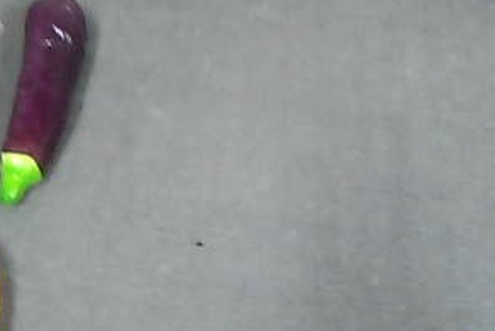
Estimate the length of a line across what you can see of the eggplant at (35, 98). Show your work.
Physical span ~ 3.3 cm
Endpoints: (16, 95), (68, 105)
Span in pixels = sqrt((68 - 16)**2 + (105 - 95)**2) = 53 px
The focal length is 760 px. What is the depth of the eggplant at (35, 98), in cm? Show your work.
Distance from the camera = focal length * physical span / span in pixels = 760 * 3.3 / 53 = 47.3 cm
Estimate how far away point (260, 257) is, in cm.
51.2
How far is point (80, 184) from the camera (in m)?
0.51
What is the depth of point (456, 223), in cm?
56.3
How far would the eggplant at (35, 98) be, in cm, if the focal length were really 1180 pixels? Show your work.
Distance from the camera = focal length * physical span / span in pixels = 1180 * 3.3 / 53 = 73.5 cm
